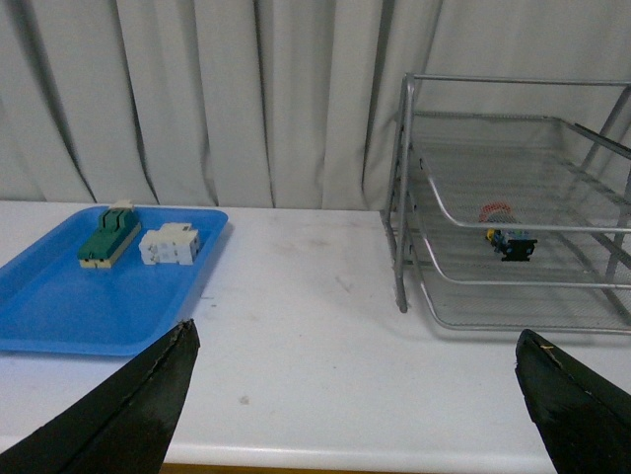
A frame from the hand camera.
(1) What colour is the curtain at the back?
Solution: The curtain is a pale grey or off-white.
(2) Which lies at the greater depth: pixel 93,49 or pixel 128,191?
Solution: pixel 128,191
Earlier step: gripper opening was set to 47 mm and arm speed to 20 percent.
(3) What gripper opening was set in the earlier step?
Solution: 47 mm
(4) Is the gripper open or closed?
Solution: Open
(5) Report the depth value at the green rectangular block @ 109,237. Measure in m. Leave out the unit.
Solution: 0.596
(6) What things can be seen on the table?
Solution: A tray with two objects, and a wire rack holding a small item
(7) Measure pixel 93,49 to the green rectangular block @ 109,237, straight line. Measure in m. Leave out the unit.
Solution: 0.287
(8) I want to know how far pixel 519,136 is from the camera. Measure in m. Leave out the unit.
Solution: 0.648
